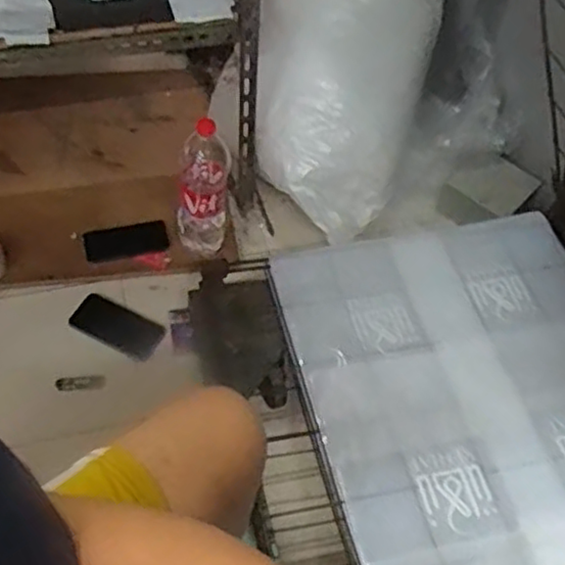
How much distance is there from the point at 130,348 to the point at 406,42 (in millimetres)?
744

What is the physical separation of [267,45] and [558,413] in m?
0.79

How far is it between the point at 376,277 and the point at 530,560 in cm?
43.5

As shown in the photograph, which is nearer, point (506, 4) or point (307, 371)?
point (307, 371)

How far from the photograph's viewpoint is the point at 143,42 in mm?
1025

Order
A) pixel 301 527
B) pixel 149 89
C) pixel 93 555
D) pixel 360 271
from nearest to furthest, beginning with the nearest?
1. pixel 93 555
2. pixel 301 527
3. pixel 360 271
4. pixel 149 89

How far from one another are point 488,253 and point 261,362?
0.42 meters

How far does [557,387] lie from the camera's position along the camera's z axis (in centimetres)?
103.8

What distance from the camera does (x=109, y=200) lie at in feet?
4.36

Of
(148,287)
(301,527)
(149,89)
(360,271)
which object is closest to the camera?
(301,527)

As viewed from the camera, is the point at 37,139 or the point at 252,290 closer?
the point at 252,290

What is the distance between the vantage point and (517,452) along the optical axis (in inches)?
38.34

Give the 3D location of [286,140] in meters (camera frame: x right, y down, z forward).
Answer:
(0.007, -0.264, 1.258)

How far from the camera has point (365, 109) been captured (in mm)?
1231

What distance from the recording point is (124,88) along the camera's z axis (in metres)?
1.52

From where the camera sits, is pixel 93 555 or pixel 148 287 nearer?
pixel 93 555

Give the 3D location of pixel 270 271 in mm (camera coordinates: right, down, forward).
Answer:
(-21, -19, 1100)

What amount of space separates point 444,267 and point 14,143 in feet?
2.86

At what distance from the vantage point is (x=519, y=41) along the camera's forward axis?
1.38 meters

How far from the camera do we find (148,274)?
129.3cm

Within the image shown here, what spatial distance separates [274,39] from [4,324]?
0.71 meters

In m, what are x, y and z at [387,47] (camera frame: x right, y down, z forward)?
(0.187, -0.420, 1.214)

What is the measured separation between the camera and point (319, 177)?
1266 millimetres
